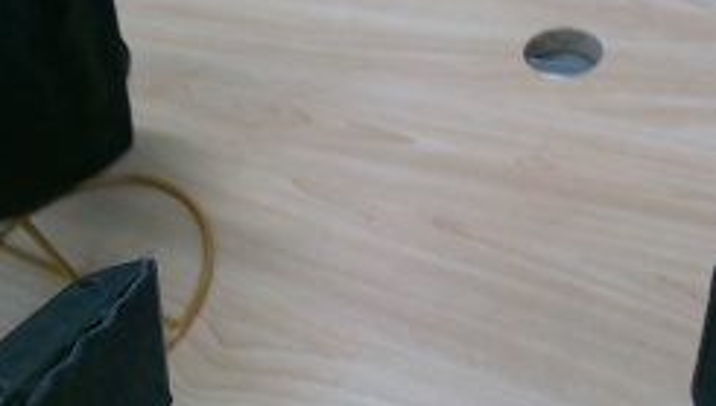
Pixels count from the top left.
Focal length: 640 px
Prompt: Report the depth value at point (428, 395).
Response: 11.3 inches

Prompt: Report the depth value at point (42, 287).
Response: 14.6 inches

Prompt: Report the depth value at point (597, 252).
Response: 12.6 inches

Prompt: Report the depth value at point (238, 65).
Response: 18.9 inches

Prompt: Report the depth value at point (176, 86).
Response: 18.8 inches

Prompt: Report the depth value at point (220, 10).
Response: 21.0 inches

